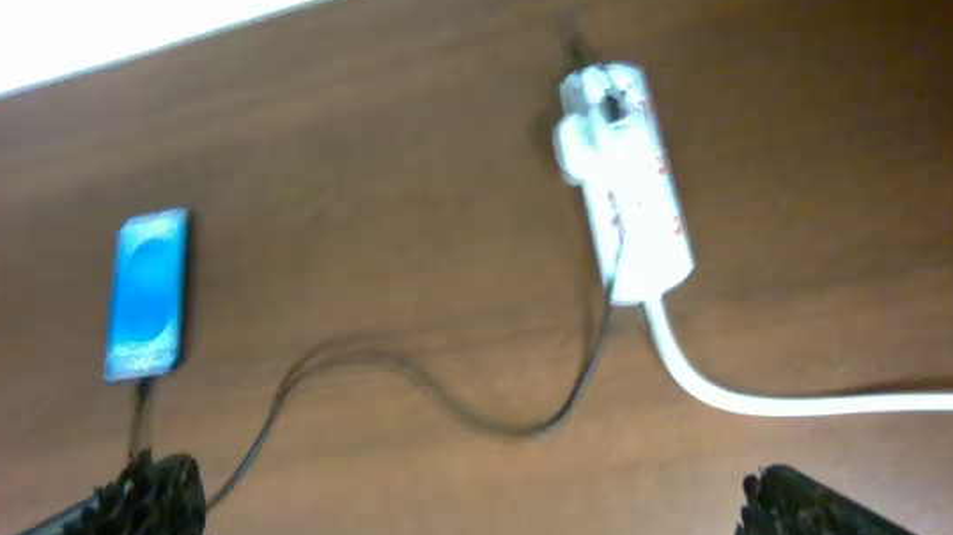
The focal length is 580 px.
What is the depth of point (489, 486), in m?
0.451
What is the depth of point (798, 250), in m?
0.466
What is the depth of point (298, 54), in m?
0.625
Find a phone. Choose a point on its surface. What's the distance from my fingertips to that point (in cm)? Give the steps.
Where the fingertips would meet: at (482, 489), depth ≈ 9.5 cm
Phone: at (147, 294), depth ≈ 54.7 cm
Forward = object depth - fingertip depth = 54.7 - 9.5 = 45.2 cm
Right of the fingertips ≈ -32.2 cm
Down from the fingertips ≈ -1.8 cm
Total distance = √(forward² + right² + down²) = √(45.2² + (-32.2)² + (-1.8)²) = 55.5 cm
